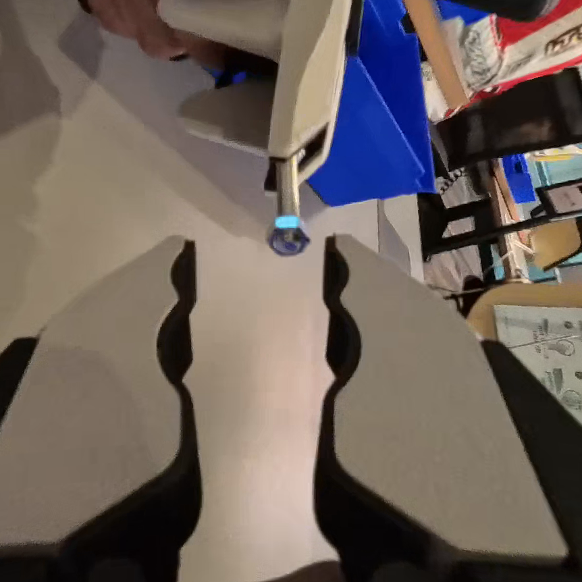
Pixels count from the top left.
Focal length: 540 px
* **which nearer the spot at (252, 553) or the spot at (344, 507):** the spot at (344, 507)
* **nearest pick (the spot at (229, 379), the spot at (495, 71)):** the spot at (229, 379)
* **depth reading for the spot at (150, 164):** 0.312 meters
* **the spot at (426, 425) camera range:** 0.079 meters
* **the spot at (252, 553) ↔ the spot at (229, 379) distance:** 0.103 meters
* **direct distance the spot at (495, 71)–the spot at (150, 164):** 1.015 meters
